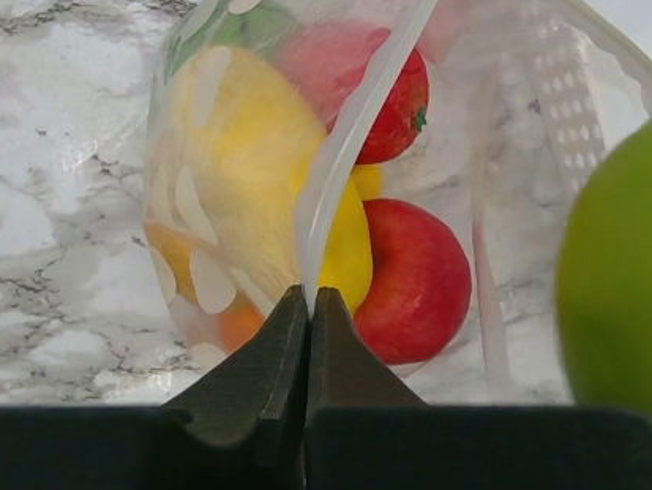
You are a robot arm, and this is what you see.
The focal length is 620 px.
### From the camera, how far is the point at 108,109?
roughly 359 mm

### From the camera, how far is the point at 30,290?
roughly 367 mm

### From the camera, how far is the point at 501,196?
roughly 381 mm

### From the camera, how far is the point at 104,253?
roughly 368 mm

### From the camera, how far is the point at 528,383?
roughly 396 mm

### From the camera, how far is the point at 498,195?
roughly 381 mm

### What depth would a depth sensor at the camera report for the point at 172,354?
roughly 377 mm

